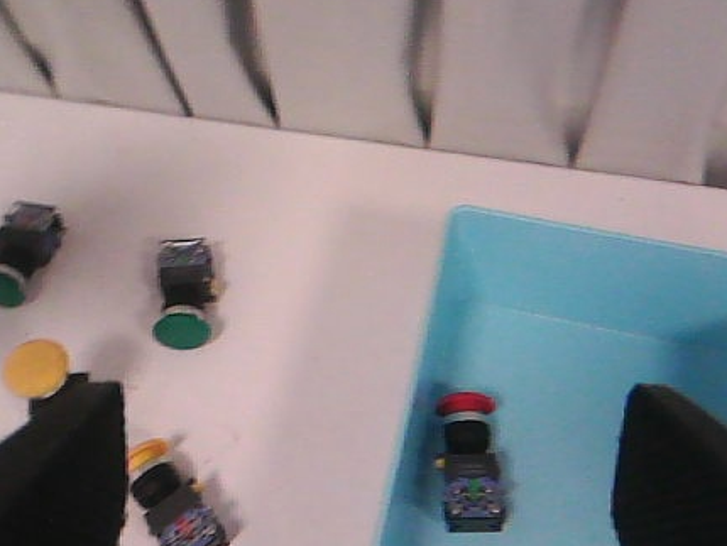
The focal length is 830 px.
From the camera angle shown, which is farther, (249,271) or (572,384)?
(249,271)

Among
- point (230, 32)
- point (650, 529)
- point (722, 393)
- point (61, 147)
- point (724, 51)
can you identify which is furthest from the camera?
point (61, 147)

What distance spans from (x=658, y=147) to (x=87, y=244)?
0.439 meters

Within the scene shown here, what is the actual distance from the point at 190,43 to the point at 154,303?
195 millimetres

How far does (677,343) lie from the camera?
56.8 centimetres

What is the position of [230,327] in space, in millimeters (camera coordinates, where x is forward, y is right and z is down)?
(600, -95, 39)

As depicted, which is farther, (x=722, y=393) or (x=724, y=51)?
(x=722, y=393)

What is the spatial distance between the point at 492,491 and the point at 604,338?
0.150m

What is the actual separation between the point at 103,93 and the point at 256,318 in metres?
0.260

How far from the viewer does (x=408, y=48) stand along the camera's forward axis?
58.1cm

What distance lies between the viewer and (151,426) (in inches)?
22.03

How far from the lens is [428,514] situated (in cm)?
51.3

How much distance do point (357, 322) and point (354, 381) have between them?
0.046 meters

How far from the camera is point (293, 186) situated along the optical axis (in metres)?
0.668

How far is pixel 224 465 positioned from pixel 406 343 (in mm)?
148

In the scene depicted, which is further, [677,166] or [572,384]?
[677,166]

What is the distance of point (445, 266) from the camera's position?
0.514 meters

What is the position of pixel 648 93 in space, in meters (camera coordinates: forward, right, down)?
(0.556, 0.194, -0.122)

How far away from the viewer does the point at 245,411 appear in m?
0.563

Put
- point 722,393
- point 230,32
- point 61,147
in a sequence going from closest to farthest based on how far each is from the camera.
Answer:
point 722,393, point 230,32, point 61,147

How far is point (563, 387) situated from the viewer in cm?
55.6

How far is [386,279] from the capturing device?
61.6 cm

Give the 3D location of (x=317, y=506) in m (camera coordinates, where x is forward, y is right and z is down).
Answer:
(0.526, -0.029, 0.146)
